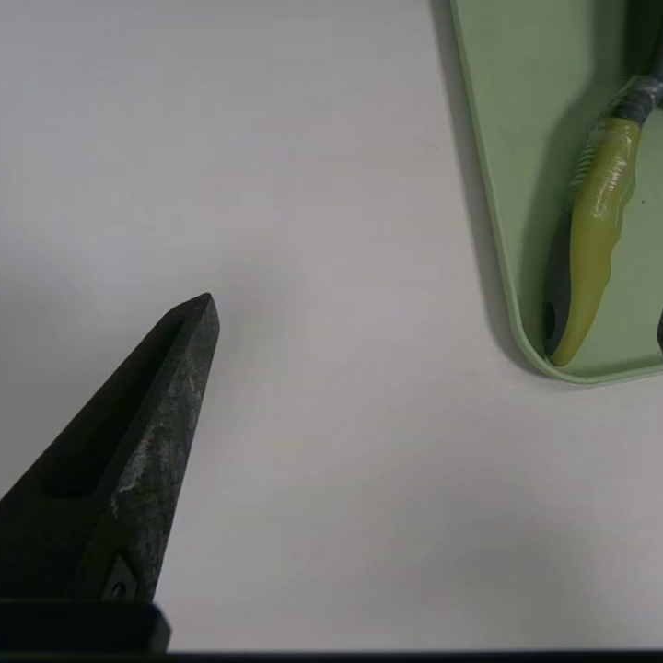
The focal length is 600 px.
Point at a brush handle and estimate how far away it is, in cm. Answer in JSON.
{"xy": [577, 265], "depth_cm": 26.4}
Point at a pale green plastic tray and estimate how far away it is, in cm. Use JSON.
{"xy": [544, 47], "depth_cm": 30.7}
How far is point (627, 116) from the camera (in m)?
0.273
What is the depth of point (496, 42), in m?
0.302
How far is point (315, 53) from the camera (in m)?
0.285
